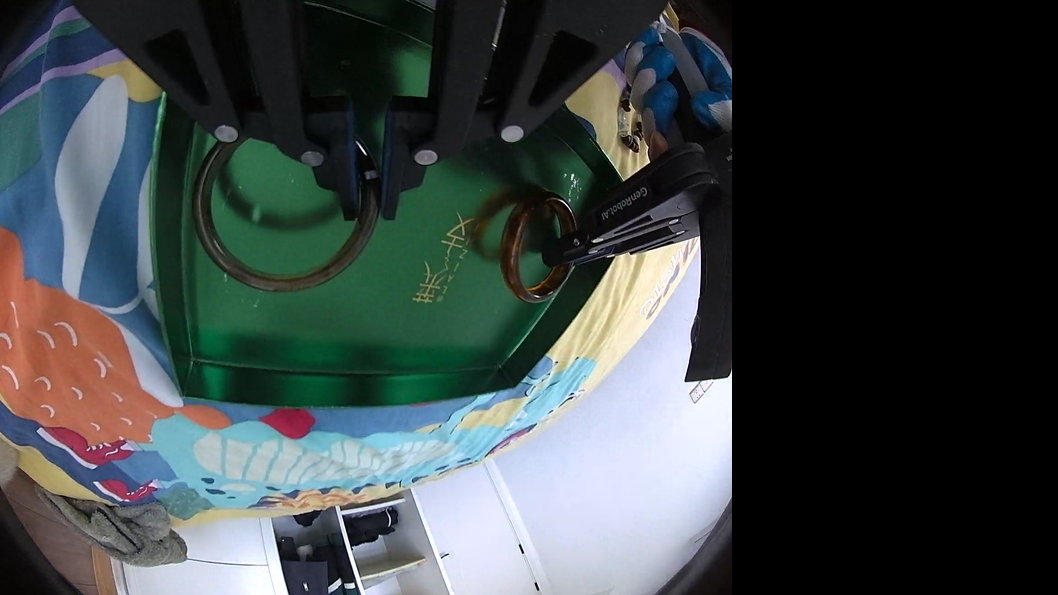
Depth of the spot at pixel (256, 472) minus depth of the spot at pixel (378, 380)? approx. 91 millimetres
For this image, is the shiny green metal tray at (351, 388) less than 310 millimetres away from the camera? yes
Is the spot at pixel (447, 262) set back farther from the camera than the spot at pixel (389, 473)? no
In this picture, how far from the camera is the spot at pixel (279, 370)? approx. 184 millimetres
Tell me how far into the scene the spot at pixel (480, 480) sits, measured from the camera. approx. 1784 millimetres
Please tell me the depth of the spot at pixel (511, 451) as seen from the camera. approx. 1826 millimetres
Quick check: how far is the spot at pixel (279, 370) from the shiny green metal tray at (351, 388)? approx. 53 millimetres
